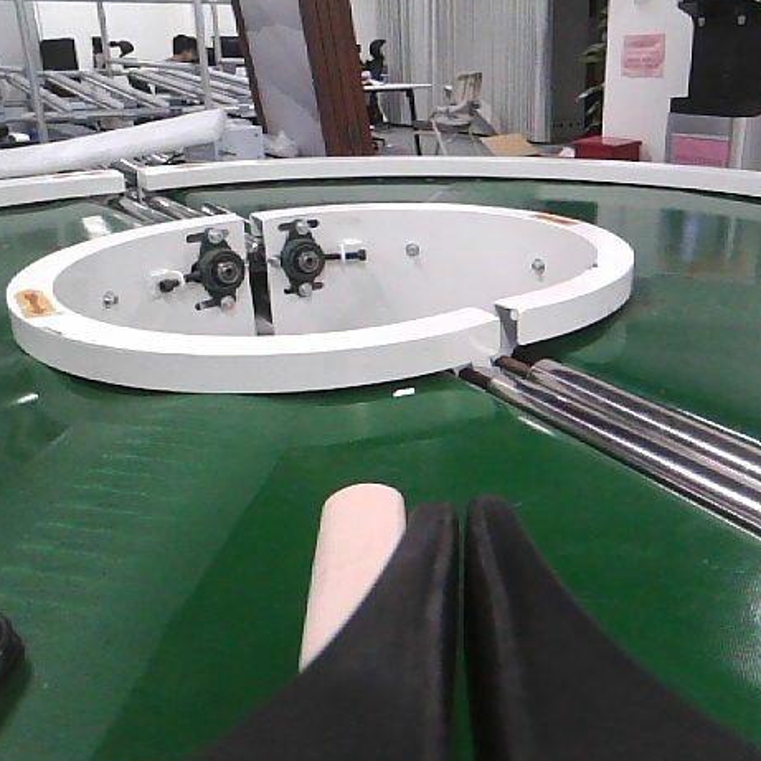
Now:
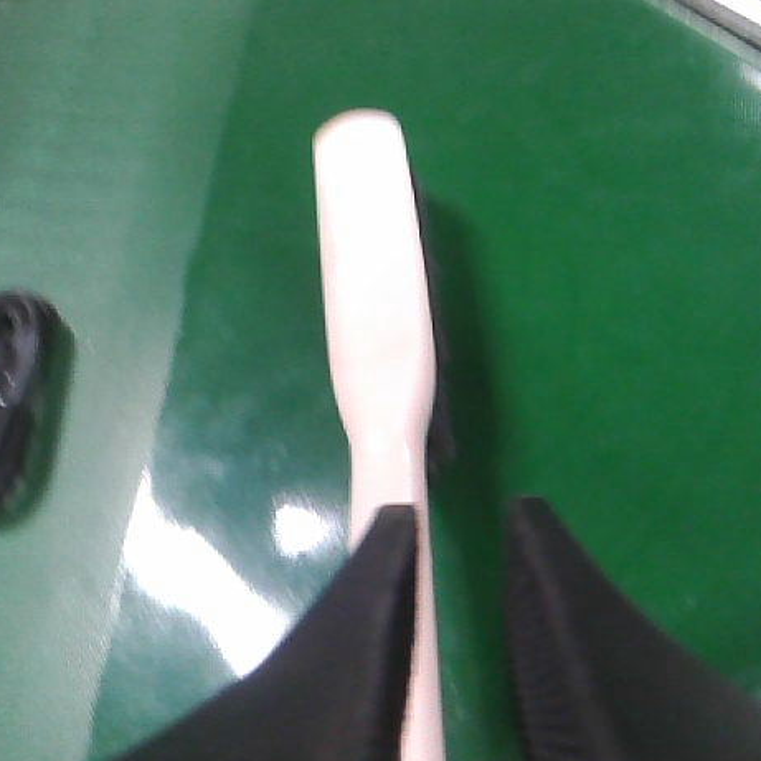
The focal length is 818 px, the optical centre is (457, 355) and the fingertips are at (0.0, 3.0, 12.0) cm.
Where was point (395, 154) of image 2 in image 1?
[393, 509]
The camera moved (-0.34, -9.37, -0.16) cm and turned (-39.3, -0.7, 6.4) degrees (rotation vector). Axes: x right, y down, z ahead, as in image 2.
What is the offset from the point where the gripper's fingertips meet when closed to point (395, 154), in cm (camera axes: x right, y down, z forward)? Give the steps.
In image 1: (393, 509)
Lens distortion: small
Without the rotation = (393, 509) rotated by (39.3, 0.7, -6.4) degrees = (381, -83)
Disparity in y = -83 - 154 = -237 px
Pixels from centre = -83 - 355 = -438 px
Depth = (focal length * move down - pixels from centre * move ahead) / disparity = (818 * (-9.37) - (-438) * (-0.16)) / (-237) = (-7664.66 - 70.08) / (-237) = -7734.74 / (-237) = 32.6 cm
Right of the camera = (x - centre x) * depth / focal length = (395 - 457) * 32.6 / 818 = -2.5 cm
Down from the camera = (y - centre y) * depth / focal length = (154 - 355) * 32.6 / 818 = -8.0 cm
From the fingertips = (right, down, depth) - fingertips = (-2.5, -8.0, 32.6) - (0.0, 3.0, 12.0) = (-2.5, -11.0, 20.6) cm
Would the fingertips close on that exact spot? no
